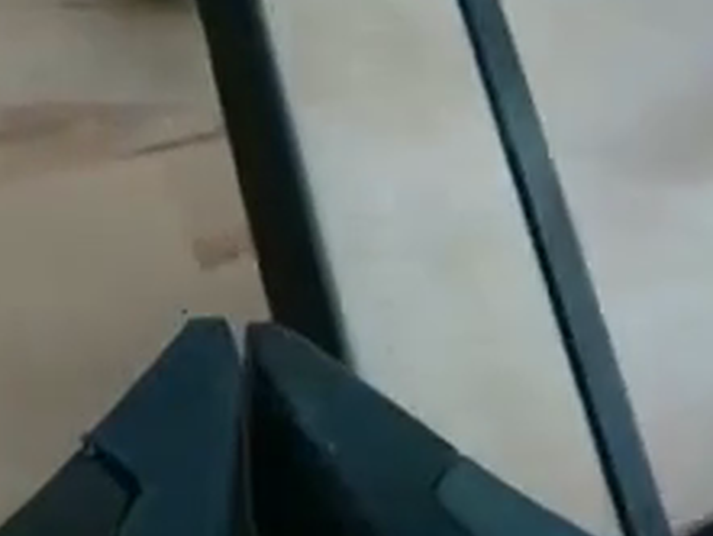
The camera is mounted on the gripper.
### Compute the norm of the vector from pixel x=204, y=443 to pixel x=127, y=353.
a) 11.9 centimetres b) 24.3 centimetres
b

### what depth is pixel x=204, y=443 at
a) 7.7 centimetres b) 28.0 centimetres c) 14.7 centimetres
a

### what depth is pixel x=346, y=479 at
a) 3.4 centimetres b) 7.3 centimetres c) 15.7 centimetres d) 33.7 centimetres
b

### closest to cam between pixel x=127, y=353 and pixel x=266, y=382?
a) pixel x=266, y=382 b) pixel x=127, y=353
a

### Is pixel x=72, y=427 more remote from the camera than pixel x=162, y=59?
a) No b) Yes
a

